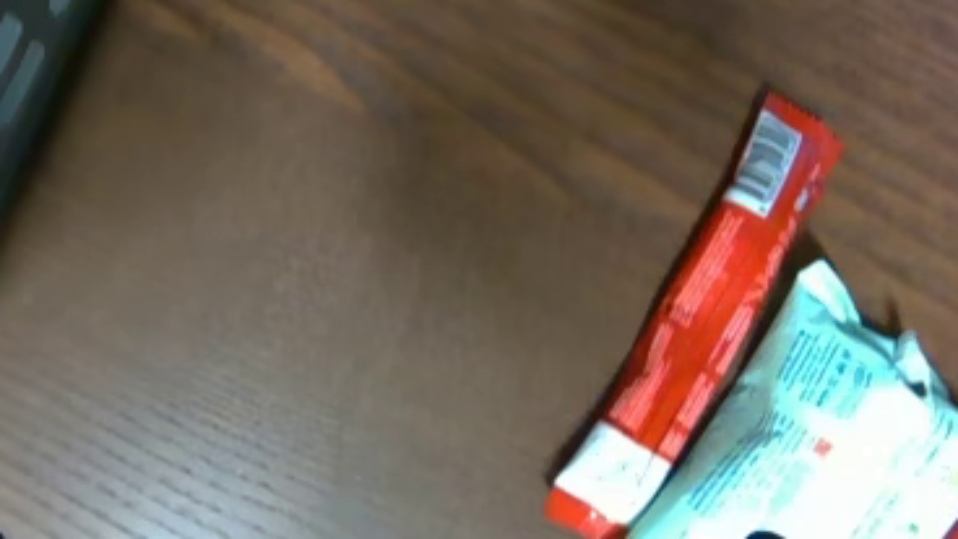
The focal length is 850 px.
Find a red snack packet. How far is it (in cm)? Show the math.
Pixel: (688, 345)
Endpoints: (583, 534), (812, 116)
Span in the image = √((812 - 583)² + (534 - 116)²) = 477 px
Physical span ≈ 15.5 cm
Distance = focal length × physical span / span in the image = 850 × 15.5 / 477 = 27.6 cm
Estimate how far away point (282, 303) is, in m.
0.28
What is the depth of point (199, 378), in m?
0.28
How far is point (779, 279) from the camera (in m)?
0.28
